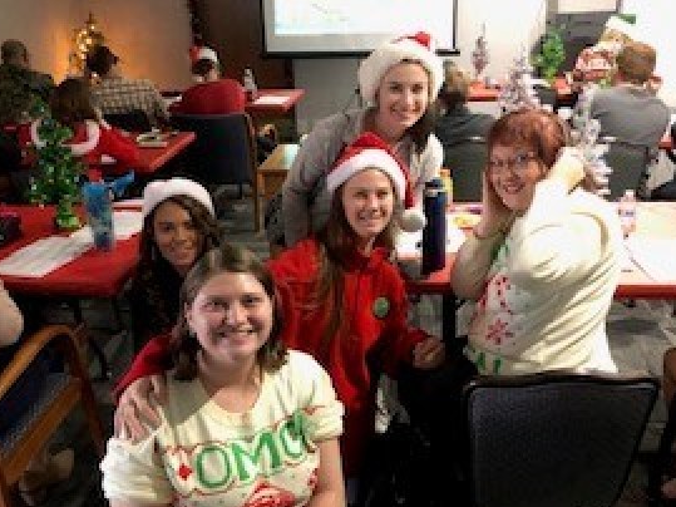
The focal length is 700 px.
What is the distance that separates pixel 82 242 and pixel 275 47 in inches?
167

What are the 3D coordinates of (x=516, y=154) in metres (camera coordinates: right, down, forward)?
(0.46, -0.25, 1.81)

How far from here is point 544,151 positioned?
5.87 ft

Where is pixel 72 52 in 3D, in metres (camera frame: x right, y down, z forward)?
(-2.50, -1.89, 6.66)

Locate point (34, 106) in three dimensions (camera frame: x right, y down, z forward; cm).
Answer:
(-167, -81, 390)

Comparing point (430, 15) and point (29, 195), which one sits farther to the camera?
point (430, 15)

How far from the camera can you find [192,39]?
6644 mm

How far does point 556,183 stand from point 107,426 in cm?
190

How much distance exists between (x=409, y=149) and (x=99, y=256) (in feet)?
3.60

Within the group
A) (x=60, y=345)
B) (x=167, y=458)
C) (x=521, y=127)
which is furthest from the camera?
(x=60, y=345)

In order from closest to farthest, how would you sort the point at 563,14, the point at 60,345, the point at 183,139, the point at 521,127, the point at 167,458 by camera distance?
the point at 167,458 < the point at 521,127 < the point at 60,345 < the point at 183,139 < the point at 563,14

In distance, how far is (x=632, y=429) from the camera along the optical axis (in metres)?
1.54

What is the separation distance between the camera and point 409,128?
2346 millimetres

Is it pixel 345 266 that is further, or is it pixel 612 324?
pixel 612 324

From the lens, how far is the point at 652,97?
11.8 ft

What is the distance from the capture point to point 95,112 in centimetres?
337

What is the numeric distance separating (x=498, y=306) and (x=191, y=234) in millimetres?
938

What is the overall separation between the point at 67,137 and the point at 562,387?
6.48 ft

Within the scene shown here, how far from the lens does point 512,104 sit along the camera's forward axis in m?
3.45

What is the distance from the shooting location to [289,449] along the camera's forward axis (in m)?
1.41

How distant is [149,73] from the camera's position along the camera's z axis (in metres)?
6.85

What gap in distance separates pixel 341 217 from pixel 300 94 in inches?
153

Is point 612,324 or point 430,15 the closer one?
point 612,324
